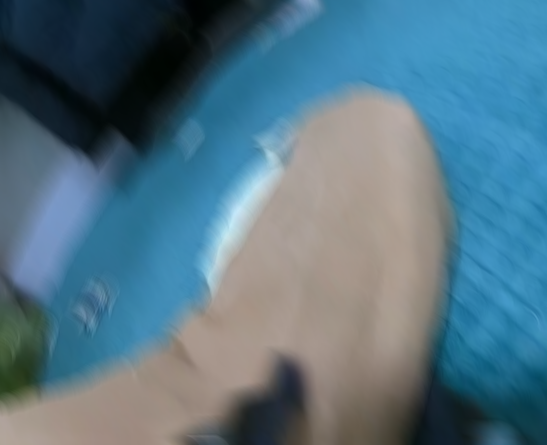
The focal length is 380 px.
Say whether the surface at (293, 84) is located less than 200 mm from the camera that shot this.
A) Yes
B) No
B) No
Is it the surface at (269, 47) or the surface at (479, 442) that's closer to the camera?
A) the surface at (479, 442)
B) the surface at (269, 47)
A) the surface at (479, 442)
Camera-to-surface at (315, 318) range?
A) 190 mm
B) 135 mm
B) 135 mm
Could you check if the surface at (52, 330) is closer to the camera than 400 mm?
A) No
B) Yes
A) No
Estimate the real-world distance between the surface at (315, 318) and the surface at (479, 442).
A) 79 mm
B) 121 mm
A) 79 mm
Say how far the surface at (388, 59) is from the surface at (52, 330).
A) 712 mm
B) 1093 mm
A) 712 mm
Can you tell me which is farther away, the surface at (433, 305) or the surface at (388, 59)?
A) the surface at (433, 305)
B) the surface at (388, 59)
B) the surface at (388, 59)
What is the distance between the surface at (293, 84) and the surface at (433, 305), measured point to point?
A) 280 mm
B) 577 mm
A) 280 mm
